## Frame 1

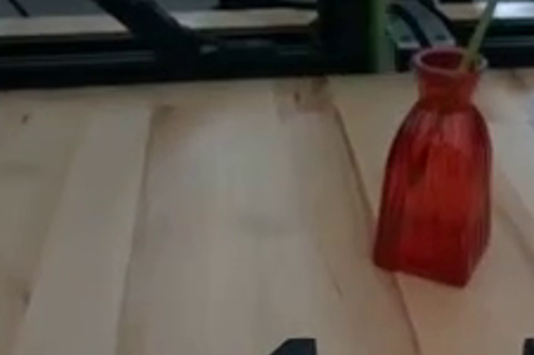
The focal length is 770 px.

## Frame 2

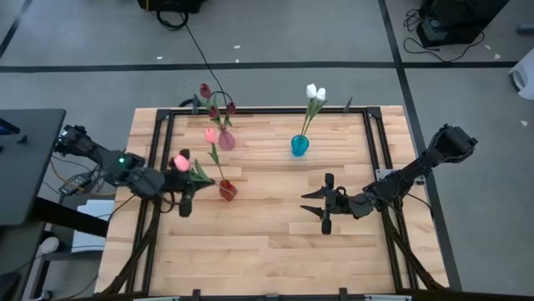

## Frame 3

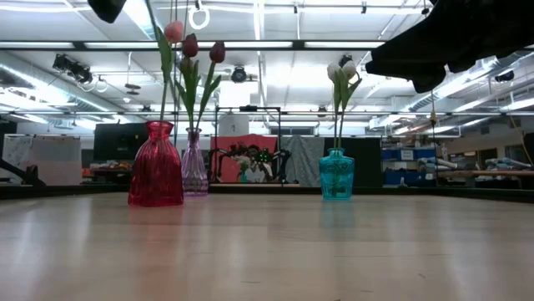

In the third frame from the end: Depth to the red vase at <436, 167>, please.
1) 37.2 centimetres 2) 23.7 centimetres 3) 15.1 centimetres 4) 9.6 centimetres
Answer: 1) 37.2 centimetres
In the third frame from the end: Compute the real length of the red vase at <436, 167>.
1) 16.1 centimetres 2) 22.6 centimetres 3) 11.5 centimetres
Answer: 3) 11.5 centimetres
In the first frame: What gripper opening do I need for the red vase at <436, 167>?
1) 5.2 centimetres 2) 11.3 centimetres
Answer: 1) 5.2 centimetres
